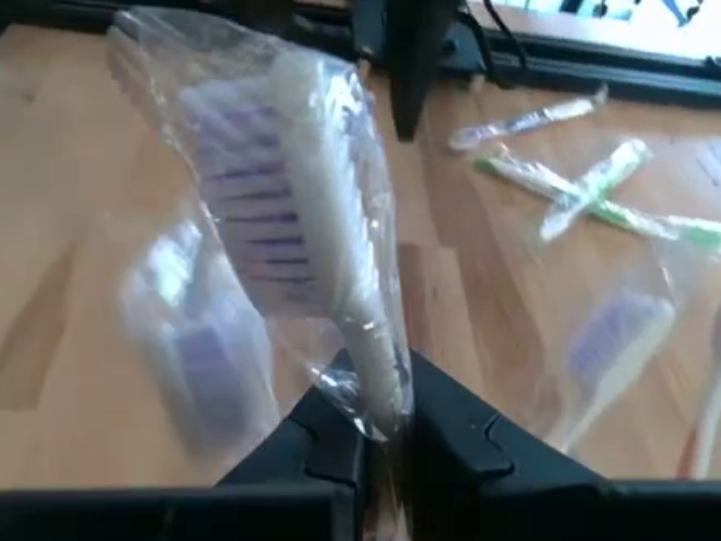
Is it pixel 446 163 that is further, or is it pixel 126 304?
pixel 446 163

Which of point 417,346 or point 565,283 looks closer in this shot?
point 417,346

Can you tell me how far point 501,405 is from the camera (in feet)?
0.960

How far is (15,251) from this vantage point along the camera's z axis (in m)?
0.296

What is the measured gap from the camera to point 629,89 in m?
0.538

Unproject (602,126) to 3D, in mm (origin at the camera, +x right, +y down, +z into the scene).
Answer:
(217, -130, 503)

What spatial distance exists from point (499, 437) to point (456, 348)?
0.247 m

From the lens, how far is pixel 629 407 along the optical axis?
308 millimetres

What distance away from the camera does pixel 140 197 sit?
0.342 m

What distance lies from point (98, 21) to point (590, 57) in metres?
0.464

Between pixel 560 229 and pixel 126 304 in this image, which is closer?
pixel 126 304

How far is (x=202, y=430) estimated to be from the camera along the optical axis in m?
0.251

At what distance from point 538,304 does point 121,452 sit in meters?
0.251

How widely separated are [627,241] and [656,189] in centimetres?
8.0

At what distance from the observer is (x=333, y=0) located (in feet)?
1.755

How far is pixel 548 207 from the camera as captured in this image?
41.4 cm

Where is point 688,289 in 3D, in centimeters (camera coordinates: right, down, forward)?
(22.3, 1.3, 38.3)
